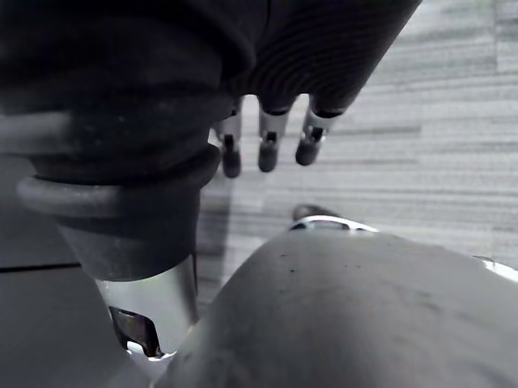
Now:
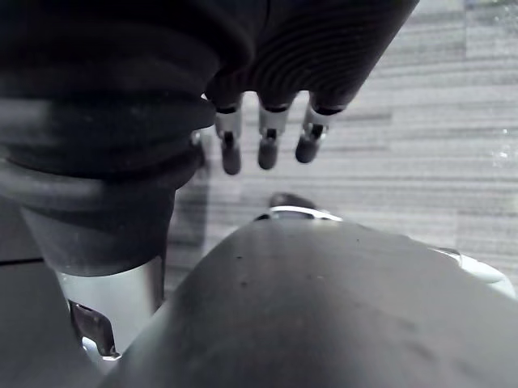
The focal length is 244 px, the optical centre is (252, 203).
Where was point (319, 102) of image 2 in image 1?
on the gripper
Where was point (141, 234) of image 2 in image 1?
moved
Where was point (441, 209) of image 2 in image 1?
[475, 225]
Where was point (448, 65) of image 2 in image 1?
[479, 79]
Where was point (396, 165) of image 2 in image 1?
[426, 178]
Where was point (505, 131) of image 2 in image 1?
out of view
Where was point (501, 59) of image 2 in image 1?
out of view
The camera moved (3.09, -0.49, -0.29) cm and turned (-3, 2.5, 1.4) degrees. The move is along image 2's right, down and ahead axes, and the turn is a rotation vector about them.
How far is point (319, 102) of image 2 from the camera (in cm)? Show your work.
Same point in image 1: it moves with the camera, so can't triangulate
Depth ≈ 13.7 cm
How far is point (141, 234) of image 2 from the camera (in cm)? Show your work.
Same point in image 1: it moved, so can't triangulate
Depth ≈ 9.7 cm
